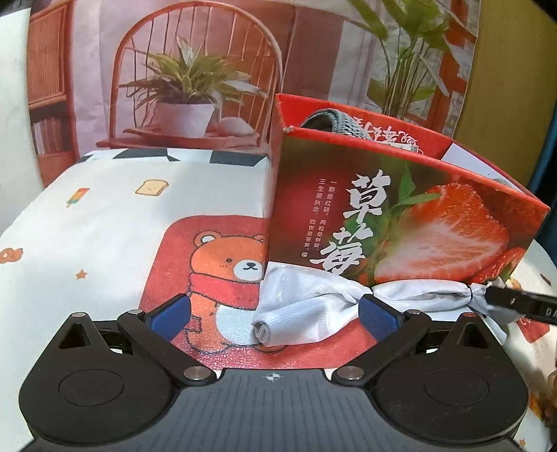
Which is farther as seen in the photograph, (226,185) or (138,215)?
(226,185)

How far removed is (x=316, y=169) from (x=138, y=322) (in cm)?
12.3

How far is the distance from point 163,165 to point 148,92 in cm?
26.7

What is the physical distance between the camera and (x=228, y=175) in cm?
37.8

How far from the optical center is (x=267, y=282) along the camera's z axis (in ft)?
0.605

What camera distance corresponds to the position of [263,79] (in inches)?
19.65

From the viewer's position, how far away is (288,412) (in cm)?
4.7

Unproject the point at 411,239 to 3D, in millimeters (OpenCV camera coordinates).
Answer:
(105, 4, 180)

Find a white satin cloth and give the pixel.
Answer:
(313, 299)

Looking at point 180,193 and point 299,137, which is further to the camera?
point 180,193

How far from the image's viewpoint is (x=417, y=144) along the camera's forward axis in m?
0.347

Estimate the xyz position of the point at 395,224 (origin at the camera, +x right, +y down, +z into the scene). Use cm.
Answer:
(8.7, -0.7, 17.2)

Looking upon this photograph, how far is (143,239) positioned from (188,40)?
18.26 inches

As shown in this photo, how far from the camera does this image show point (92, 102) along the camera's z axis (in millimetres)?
469

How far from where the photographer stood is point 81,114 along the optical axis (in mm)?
481

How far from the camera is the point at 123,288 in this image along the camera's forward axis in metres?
0.191

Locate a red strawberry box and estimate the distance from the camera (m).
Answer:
(400, 222), 0.171 m

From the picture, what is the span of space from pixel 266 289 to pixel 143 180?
0.876 feet

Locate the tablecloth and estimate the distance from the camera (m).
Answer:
(104,215), 0.262 m

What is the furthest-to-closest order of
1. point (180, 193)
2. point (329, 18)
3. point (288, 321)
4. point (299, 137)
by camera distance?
1. point (329, 18)
2. point (180, 193)
3. point (288, 321)
4. point (299, 137)
